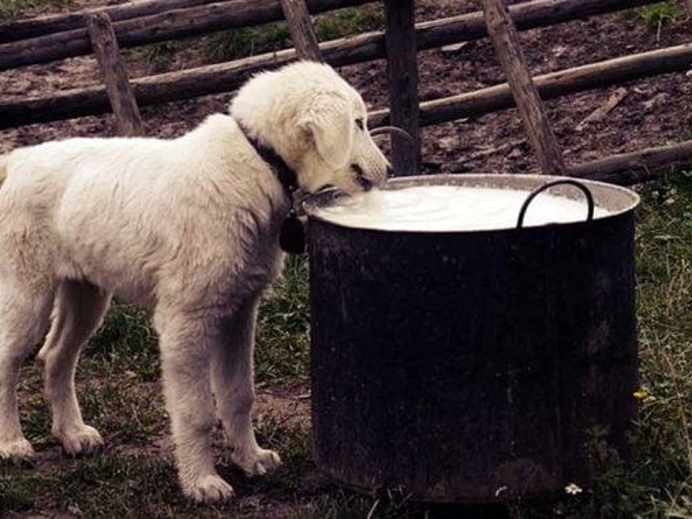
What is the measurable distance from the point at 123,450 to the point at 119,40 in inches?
120

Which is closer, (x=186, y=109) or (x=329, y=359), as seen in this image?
(x=329, y=359)

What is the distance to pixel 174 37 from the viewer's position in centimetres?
877

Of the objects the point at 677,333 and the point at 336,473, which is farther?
the point at 677,333

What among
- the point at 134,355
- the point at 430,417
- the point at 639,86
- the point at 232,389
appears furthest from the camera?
the point at 639,86

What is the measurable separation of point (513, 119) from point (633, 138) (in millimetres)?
963

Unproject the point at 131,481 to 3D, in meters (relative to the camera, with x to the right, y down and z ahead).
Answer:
(-0.80, 0.83, 5.73)

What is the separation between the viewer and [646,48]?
1087 centimetres

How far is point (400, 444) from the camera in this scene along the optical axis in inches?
191

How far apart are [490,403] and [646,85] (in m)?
6.33

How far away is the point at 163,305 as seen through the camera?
5.57 metres

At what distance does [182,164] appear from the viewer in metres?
5.63

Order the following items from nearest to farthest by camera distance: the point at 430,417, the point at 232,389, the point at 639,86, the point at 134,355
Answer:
the point at 430,417 → the point at 232,389 → the point at 134,355 → the point at 639,86

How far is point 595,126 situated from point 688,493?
5.56m

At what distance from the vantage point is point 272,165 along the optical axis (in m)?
5.47

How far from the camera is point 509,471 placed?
4.79 metres

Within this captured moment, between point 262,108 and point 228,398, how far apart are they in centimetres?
118

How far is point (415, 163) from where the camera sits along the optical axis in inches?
336

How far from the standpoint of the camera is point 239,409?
5.89 m

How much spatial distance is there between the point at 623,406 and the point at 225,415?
1670 mm

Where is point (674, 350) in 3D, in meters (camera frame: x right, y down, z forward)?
(1.39, 0.38, 6.50)

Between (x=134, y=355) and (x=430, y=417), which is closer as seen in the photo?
(x=430, y=417)

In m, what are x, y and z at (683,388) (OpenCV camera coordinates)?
(1.32, 0.51, 6.02)
